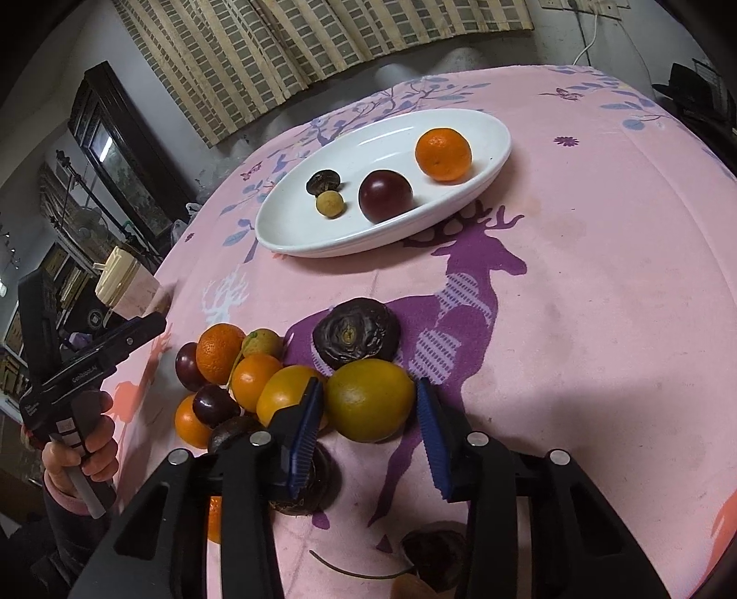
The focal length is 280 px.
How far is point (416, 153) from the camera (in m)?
0.199
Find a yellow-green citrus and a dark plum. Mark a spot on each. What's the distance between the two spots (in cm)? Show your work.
Yellow-green citrus: pixel (370, 401), depth ≈ 11.0 cm
Dark plum: pixel (386, 195), depth ≈ 17.9 cm
Gap in the image plane ≈ 11.5 cm
Depth gap = 17.9 - 11.0 = 6.9 cm
Straight-line distance = √(gap in the image plane² + depth gap²) = √(11.5² + 6.9²) = 13.4 cm
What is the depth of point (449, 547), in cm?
7.3
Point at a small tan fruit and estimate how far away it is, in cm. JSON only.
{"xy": [330, 203], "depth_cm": 23.3}
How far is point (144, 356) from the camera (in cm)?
30.2
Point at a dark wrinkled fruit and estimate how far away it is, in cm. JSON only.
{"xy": [322, 181], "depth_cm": 25.9}
